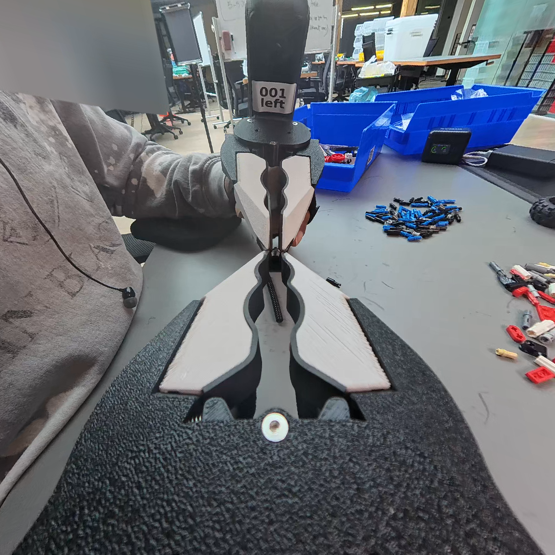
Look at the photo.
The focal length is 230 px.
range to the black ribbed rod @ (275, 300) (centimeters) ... 24
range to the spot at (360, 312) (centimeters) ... 9
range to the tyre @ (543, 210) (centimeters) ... 31
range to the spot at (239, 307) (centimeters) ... 9
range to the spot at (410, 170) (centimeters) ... 49
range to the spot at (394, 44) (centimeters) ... 326
